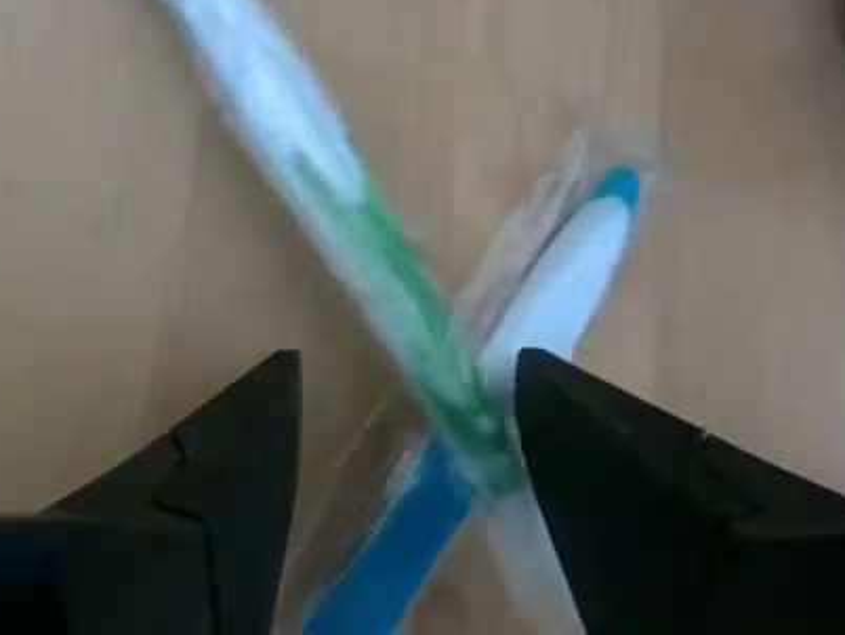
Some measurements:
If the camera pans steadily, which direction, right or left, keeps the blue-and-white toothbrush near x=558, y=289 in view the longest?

right

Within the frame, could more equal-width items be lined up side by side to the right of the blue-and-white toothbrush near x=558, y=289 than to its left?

no

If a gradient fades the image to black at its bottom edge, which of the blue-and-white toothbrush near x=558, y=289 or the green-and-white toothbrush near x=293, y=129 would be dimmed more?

the blue-and-white toothbrush

